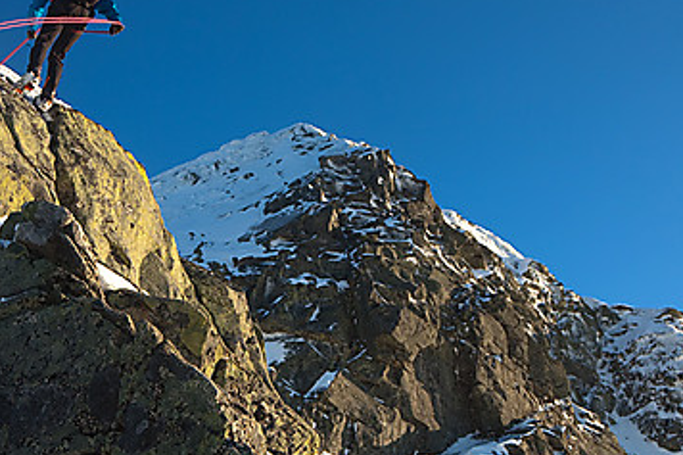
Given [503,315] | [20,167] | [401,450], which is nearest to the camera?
[20,167]

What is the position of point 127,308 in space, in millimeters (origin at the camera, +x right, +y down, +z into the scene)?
(-3043, 1141, 11206)

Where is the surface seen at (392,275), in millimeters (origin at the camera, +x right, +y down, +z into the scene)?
(3500, 3664, 61428)

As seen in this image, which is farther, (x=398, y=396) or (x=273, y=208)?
(x=273, y=208)

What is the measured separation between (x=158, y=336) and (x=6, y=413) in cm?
212

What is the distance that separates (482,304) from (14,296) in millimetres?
57540

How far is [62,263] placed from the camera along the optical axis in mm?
10355

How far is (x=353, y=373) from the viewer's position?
54426 millimetres

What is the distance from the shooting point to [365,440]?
167ft

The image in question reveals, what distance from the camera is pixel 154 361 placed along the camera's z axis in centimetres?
972

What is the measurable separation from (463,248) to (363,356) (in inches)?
914

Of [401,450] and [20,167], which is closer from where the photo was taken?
[20,167]

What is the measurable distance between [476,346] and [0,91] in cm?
4849

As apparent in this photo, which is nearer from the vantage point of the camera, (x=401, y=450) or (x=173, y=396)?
(x=173, y=396)

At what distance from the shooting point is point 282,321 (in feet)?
181

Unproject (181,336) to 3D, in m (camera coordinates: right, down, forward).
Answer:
(-2.34, 1.60, 11.61)

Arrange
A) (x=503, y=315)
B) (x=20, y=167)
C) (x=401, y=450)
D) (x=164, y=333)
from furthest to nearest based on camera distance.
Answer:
1. (x=503, y=315)
2. (x=401, y=450)
3. (x=20, y=167)
4. (x=164, y=333)

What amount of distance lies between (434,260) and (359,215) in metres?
7.04

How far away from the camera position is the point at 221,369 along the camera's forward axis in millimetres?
13176

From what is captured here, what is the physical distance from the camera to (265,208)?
2826 inches

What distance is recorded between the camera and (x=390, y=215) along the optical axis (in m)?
71.4

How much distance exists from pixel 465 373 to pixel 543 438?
264 inches

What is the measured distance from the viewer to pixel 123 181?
20.6 m
